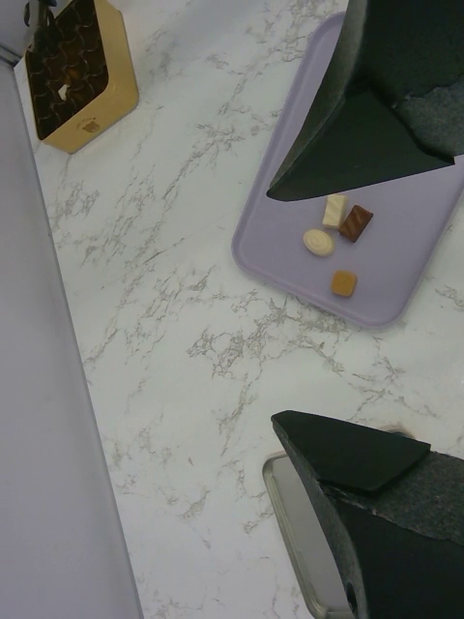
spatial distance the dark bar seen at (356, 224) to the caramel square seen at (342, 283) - 64 mm
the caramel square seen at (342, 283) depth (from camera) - 410 mm
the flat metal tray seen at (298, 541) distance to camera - 444 mm
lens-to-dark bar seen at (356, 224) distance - 399 mm
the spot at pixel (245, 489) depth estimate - 482 mm
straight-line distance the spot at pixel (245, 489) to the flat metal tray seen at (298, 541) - 86 mm
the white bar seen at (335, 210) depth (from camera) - 411 mm
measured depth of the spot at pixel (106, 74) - 558 mm
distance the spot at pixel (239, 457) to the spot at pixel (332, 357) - 180 mm
